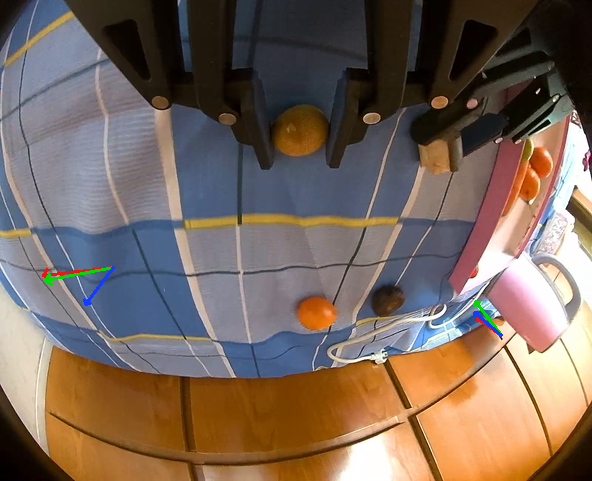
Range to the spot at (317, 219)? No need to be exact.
Maybe 16 cm.
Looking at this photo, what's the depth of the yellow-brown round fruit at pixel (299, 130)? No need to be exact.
That's 10 cm.
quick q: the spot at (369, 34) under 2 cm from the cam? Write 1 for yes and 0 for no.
0
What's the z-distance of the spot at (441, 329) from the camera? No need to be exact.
Around 40 cm.
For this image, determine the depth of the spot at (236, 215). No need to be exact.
Its depth is about 14 cm.
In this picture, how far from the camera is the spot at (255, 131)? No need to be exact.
It's roughly 9 cm from the lens.
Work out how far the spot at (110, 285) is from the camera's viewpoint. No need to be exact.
Estimated at 14 cm.
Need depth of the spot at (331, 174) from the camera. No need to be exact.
Roughly 14 cm.
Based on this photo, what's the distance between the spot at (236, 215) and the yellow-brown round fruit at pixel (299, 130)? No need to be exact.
Looks like 7 cm.
